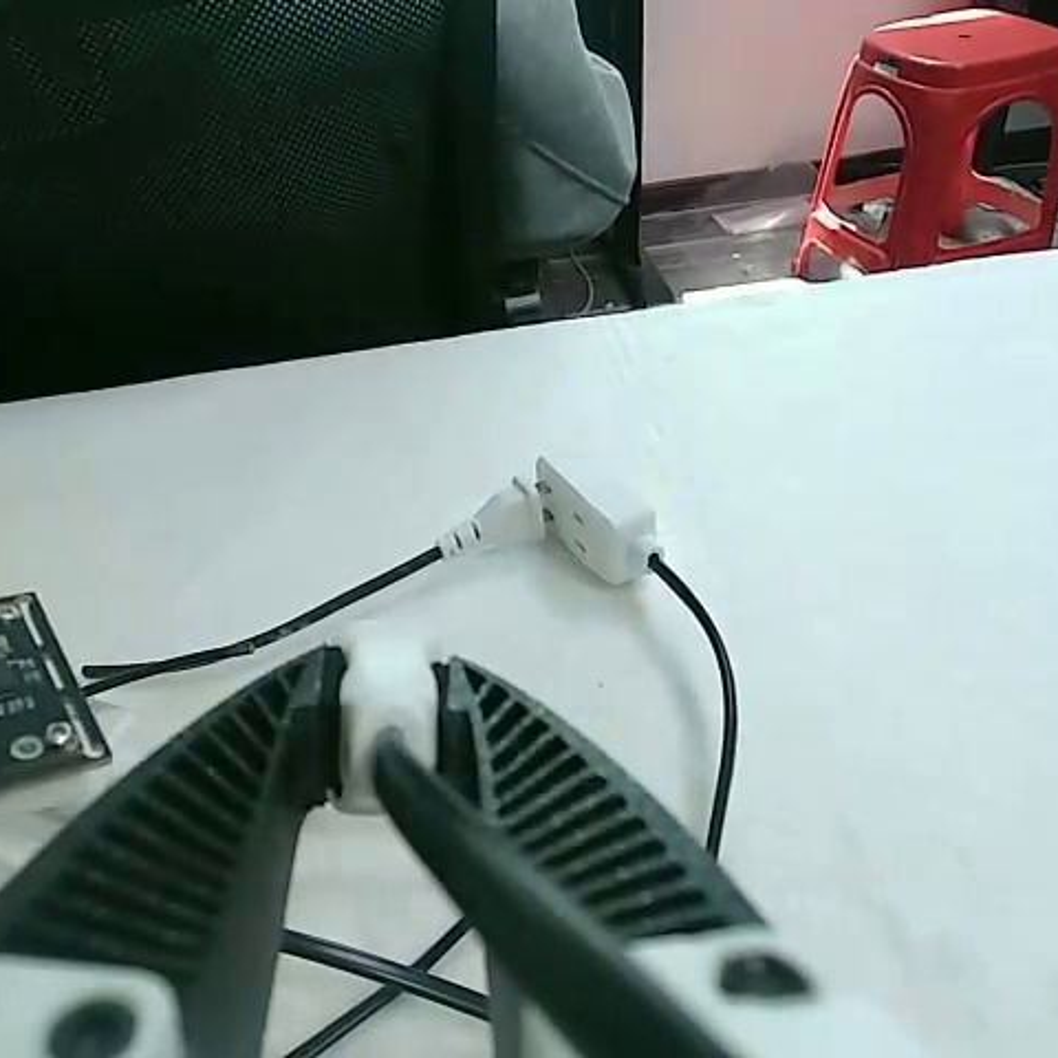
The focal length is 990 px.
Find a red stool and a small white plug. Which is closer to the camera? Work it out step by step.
Red stool: at (955, 100), depth ≈ 126.8 cm
Small white plug: at (378, 699), depth ≈ 12.1 cm
Comparison: 12.1 < 126.8
Closer to the camera: small white plug
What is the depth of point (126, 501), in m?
0.417
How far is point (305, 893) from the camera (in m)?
0.265
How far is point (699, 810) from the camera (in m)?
0.270
